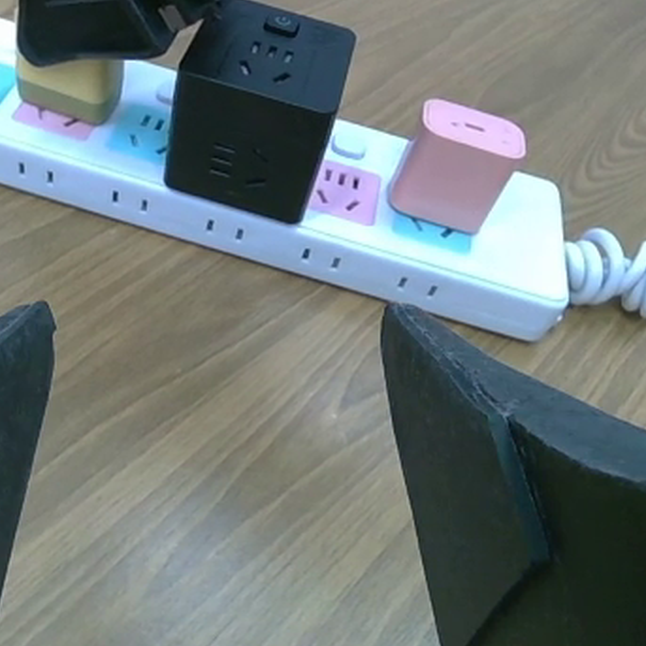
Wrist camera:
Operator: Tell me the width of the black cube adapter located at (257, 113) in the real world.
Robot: 5.7 centimeters
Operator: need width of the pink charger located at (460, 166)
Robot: 4.1 centimeters
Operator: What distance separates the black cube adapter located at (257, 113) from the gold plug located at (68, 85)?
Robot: 9.0 centimeters
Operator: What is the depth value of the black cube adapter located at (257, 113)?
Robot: 26.3 centimeters
